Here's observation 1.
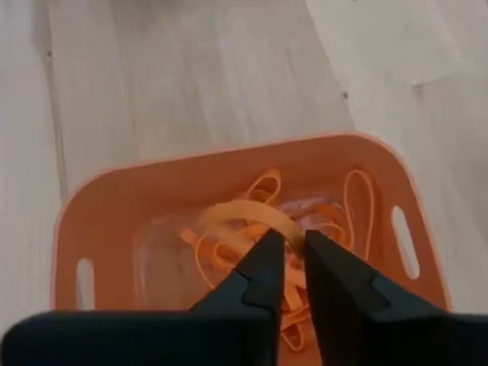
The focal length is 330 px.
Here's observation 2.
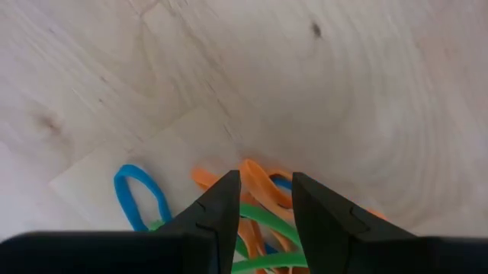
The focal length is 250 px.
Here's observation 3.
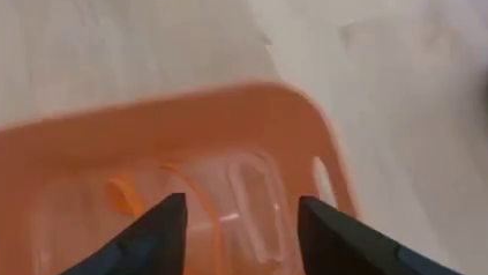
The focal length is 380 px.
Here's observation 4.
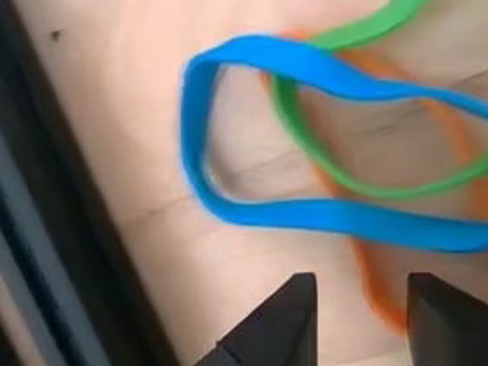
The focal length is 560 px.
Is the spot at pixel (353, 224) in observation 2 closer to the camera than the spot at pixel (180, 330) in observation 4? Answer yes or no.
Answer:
Yes
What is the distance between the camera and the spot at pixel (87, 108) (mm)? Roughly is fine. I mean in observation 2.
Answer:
Approximately 114 millimeters
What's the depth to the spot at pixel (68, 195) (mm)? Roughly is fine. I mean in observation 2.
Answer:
Approximately 128 millimeters
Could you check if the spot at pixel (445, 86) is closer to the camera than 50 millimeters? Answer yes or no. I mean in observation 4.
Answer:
No
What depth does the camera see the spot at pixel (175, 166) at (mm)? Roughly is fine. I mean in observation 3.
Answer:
Approximately 197 millimeters
